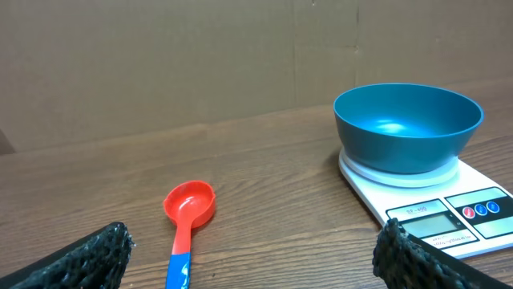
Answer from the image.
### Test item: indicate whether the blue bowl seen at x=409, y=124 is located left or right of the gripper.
right

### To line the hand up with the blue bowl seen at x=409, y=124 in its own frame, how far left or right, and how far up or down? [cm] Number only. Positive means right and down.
(23.0, 7.2)

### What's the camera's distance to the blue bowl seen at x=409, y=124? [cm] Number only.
39.2

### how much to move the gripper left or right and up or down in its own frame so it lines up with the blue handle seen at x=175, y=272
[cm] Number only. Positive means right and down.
(-8.2, 15.6)

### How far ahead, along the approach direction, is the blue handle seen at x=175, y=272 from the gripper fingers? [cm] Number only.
10.6

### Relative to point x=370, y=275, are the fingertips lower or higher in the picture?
higher

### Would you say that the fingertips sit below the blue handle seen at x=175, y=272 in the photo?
no

